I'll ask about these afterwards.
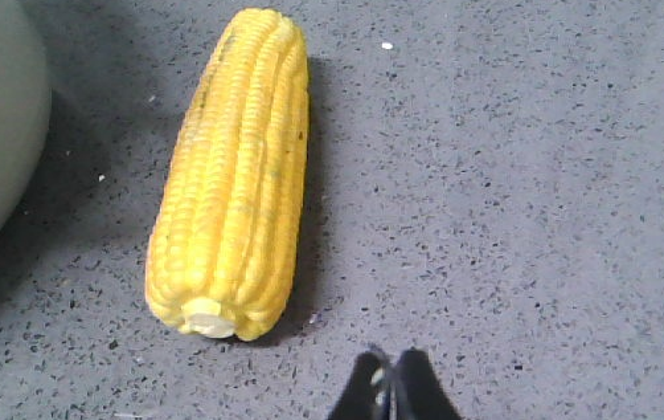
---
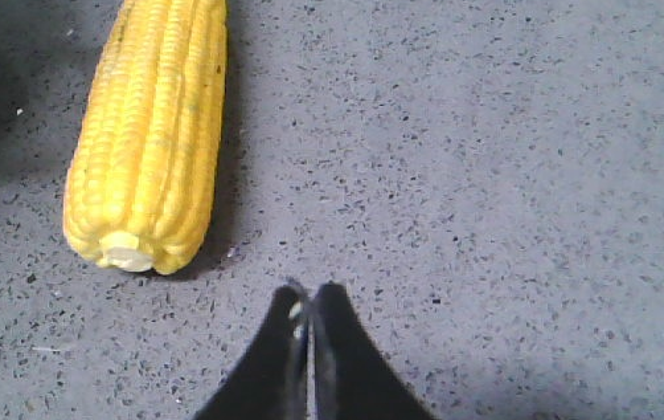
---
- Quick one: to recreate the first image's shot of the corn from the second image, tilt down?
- no
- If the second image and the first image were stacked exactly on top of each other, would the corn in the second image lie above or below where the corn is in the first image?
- above
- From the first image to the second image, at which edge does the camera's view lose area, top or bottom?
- top
